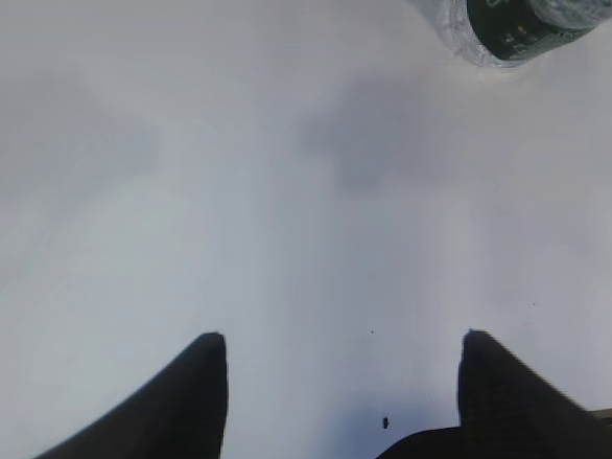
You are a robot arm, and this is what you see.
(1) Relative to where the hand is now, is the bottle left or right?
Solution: right
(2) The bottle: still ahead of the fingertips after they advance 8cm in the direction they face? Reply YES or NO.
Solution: YES
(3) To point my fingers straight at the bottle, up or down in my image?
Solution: up
